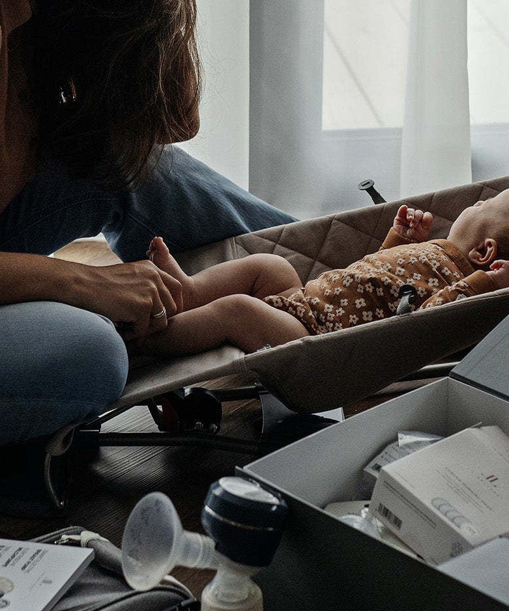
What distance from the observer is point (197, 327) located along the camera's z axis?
1.80 m

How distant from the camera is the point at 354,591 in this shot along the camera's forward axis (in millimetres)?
1197

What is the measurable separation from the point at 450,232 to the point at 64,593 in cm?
99

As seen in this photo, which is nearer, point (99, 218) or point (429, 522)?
point (429, 522)

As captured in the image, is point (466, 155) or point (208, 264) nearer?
point (208, 264)

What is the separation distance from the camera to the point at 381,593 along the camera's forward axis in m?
1.17

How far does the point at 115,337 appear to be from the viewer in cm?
159

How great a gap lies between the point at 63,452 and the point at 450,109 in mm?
1532

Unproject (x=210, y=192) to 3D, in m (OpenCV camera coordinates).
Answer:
(-0.08, -0.19, 2.09)

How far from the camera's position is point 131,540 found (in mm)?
1255

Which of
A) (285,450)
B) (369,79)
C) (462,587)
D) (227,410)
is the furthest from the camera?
(369,79)

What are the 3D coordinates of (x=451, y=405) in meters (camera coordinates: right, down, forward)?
(0.23, 0.12, 1.48)

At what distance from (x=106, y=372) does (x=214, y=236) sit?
22.7 inches

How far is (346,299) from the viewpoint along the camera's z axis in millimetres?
1883

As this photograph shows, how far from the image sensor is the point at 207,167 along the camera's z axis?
2.13 m

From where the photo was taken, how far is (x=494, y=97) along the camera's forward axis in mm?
2940

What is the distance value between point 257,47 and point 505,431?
4.71 ft

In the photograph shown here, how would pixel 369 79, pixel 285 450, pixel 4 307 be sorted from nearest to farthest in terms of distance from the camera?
pixel 285 450, pixel 4 307, pixel 369 79

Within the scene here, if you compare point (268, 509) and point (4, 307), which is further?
point (4, 307)

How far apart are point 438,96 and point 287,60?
0.38 m

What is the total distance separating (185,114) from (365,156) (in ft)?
3.32

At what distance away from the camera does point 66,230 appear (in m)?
1.97

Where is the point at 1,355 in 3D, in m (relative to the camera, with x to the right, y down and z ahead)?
(-0.31, 0.06, 1.53)
